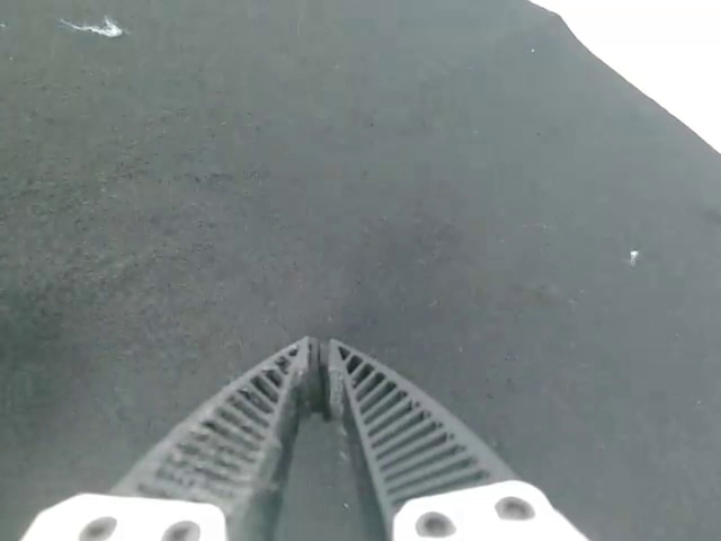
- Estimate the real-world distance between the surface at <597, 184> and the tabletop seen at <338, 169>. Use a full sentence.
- A string stretched from the surface at <597, 184> to the tabletop seen at <338, 169> would measure 13.1 cm.
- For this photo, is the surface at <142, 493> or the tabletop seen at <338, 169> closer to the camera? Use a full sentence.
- Of the surface at <142, 493> and the tabletop seen at <338, 169>, nearest the camera position is the surface at <142, 493>.
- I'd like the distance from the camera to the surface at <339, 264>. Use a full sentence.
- From the lens, the surface at <339, 264> is about 20.9 cm away.
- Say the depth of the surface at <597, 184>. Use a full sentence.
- From the lens, the surface at <597, 184> is about 25.7 cm away.
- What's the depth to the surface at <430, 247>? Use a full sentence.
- The camera is separated from the surface at <430, 247> by 22.1 cm.
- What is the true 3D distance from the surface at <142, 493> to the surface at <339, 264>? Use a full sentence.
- The Euclidean distance from the surface at <142, 493> to the surface at <339, 264> measures 13.5 cm.
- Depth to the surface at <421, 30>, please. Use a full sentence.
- The surface at <421, 30> appears at a camera distance of 28.7 cm.
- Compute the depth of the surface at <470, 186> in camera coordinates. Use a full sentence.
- From the viewpoint of this photo, the surface at <470, 186> is 24.2 cm away.
